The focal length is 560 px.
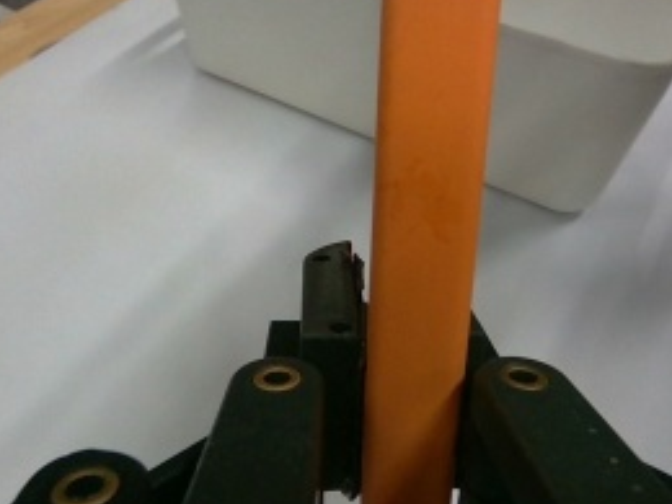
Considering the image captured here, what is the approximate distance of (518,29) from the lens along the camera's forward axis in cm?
23.5

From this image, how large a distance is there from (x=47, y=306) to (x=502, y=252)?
222mm

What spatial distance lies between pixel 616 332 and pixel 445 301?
21.4cm

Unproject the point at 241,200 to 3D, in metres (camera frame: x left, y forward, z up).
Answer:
(0.051, 0.303, 0.028)

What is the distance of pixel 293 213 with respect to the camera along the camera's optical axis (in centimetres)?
29.7

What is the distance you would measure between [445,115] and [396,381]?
0.120ft

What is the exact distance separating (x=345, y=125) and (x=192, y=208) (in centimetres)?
10.2

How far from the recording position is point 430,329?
77mm

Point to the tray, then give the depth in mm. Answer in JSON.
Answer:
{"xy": [544, 89], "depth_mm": 248}

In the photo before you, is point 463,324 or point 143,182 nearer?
point 463,324

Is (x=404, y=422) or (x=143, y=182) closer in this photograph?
(x=404, y=422)

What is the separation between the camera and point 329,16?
0.281 m

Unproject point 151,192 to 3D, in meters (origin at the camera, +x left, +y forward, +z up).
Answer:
(0.102, 0.306, 0.033)

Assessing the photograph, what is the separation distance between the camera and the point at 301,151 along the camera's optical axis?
0.327 m

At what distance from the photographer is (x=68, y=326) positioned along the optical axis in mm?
252

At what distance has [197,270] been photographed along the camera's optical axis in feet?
0.896

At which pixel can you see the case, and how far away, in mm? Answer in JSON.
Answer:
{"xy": [427, 220], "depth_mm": 74}

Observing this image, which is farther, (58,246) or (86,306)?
(58,246)

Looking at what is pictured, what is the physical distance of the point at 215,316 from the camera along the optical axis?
25.7cm
